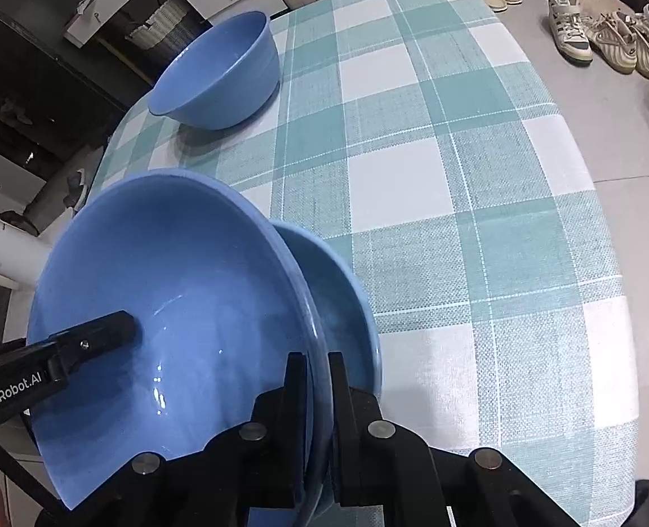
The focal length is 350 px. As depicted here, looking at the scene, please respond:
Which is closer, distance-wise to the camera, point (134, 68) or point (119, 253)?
point (119, 253)

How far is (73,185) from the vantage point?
167.2cm

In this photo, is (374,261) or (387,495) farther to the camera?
(374,261)

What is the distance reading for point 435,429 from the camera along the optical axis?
0.182m

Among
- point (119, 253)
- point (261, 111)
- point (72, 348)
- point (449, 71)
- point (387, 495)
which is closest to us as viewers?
point (387, 495)

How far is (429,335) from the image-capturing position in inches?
8.10

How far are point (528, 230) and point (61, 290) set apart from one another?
283 mm

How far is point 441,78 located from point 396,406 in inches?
11.02

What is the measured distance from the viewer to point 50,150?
6.037 ft

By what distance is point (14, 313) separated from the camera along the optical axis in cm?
82.1

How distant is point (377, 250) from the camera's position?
243 millimetres

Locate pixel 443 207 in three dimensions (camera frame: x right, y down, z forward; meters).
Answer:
(0.083, -0.040, 0.233)

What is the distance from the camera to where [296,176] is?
0.997 feet

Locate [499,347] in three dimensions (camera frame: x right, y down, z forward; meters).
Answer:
(0.105, 0.049, 0.184)

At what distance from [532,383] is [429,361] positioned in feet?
0.219

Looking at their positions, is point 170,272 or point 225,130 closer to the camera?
point 170,272

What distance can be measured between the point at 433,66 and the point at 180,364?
33.2cm

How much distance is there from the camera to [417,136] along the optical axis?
0.869 feet

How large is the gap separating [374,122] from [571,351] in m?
0.239

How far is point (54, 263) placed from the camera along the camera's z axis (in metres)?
0.141

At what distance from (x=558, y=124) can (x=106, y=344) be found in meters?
0.343

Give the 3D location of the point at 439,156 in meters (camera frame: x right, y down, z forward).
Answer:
(0.089, -0.083, 0.249)

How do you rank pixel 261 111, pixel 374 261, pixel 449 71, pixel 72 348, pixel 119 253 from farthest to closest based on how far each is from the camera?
pixel 261 111
pixel 449 71
pixel 374 261
pixel 119 253
pixel 72 348
